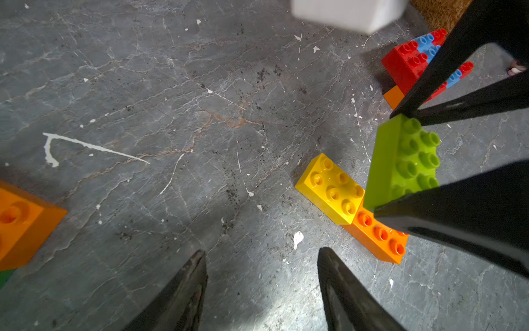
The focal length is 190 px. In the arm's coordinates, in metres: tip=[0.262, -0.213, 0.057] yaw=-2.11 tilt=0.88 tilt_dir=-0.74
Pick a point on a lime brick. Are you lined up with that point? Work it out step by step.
Lime brick: pixel (401, 163)
Spot straight below the gripper: (249, 255)
Gap right in the image ~ 0.080 m
Gap up in the image ~ 0.050 m
Image right, in the arm's axes = (cos(yaw), sin(yaw)) = (cos(-2.11), sin(-2.11)) = (-0.513, -0.858)
Image up, in the arm's axes = (-sin(yaw), cos(yaw)) = (0.858, -0.513)
Move = gap right * image right + gap up * image up = 0.080 * (-0.513, -0.858) + 0.050 * (0.858, -0.513) = (0.002, -0.094) m
Target = tip + move = (0.262, -0.213) + (0.002, -0.094) = (0.264, -0.307) m
Distance to move = sqrt(0.002**2 + (-0.094)**2) = 0.094 m
Lined up (within 0.02 m)? 0.094 >= 0.02, so no
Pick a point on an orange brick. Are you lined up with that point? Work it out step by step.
Orange brick: pixel (380, 235)
Spot straight below the gripper: (249, 255)
Gap right in the image ~ 0.106 m
Gap up in the image ~ 0.013 m
Image right, in the arm's axes = (cos(yaw), sin(yaw)) = (cos(-2.11), sin(-2.11)) = (-0.513, -0.858)
Image up, in the arm's axes = (-sin(yaw), cos(yaw)) = (0.858, -0.513)
Move = gap right * image right + gap up * image up = 0.106 * (-0.513, -0.858) + 0.013 * (0.858, -0.513) = (-0.043, -0.098) m
Target = tip + move = (0.262, -0.213) + (-0.043, -0.098) = (0.219, -0.311) m
Distance to move = sqrt((-0.043)**2 + (-0.098)**2) = 0.107 m
Lined up (within 0.02 m)? 0.107 >= 0.02, so no
